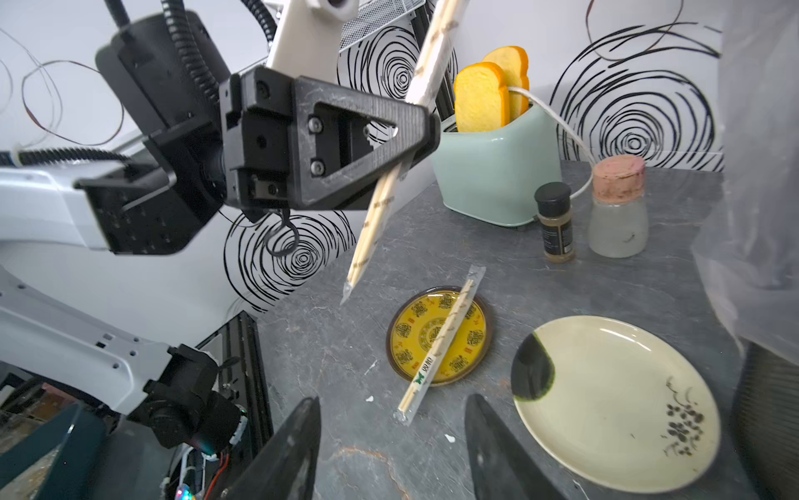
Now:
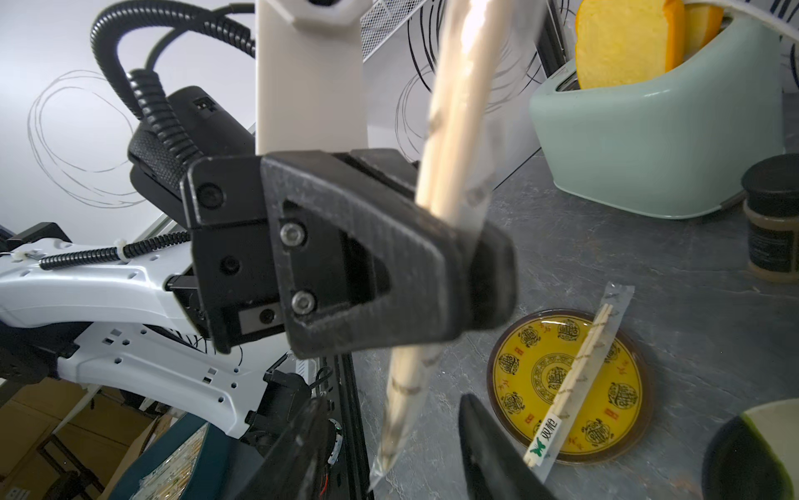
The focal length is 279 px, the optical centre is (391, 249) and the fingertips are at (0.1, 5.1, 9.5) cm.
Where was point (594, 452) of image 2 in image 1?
[455, 376]
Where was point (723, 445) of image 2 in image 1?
[521, 351]
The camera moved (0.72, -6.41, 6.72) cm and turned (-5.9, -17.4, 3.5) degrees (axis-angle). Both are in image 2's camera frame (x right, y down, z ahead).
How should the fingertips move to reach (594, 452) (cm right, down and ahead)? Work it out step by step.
Match in image 1: (455, 376)
Lens distortion: small
Corrected for the turn = (455, 376) rotated by (5.9, 17.4, -3.5) degrees = (557, 349)
Shift in y = 349 - 452 = -103 px
Pixels from centre = 349 - 249 = 100 px
Depth = (focal length * move down - pixels from centre * move ahead) / shift = (279 * (-6.41) - 100 * 6.72) / (-103) = (-1788.39 - 672) / (-103) = -2460.39 / (-103) = 23.9 cm
Right of the camera: about 17.4 cm
Down from the camera: about 16.2 cm
From the fingertips = (right, down, depth) - fingertips = (17.4, 16.2, 23.9) - (0.1, 5.1, 9.5) = (17.3, 11.1, 14.4) cm
Between the fingers? no
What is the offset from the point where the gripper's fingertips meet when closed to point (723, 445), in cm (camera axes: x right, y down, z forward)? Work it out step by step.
Match in image 1: (521, 351)
Lens distortion: small
Corrected for the turn = (521, 351) rotated by (5.9, 17.4, -3.5) degrees = (645, 326)
Shift in y = 326 - 445 = -119 px
Pixels from centre = 326 - 249 = 77 px
Depth = (focal length * move down - pixels from centre * move ahead) / shift = (279 * (-6.41) - 77 * 6.72) / (-119) = (-1788.39 - 517.44) / (-119) = -2305.83 / (-119) = 19.4 cm
Right of the camera: about 23.1 cm
Down from the camera: about 12.7 cm
From the fingertips = (right, down, depth) - fingertips = (23.1, 12.7, 19.4) - (0.1, 5.1, 9.5) = (23.0, 7.6, 9.9) cm
Between the fingers? no
